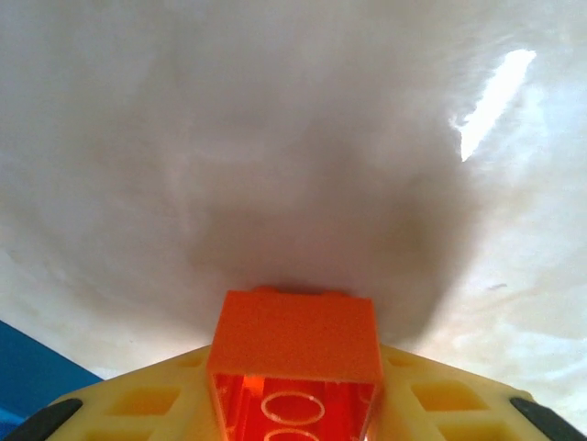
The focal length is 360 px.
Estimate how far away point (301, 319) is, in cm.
7.8
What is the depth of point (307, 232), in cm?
7.4
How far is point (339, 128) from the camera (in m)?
0.060
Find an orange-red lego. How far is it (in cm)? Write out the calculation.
Location: (296, 374)
Endpoints: (207, 364), (381, 364)
Size in pixels = 381 - 207 = 174 px
Real size ≈ 3.3 cm
Depth = focal length * real size / size in pixels = 360 * 3.3 / 174 = 6.8 cm
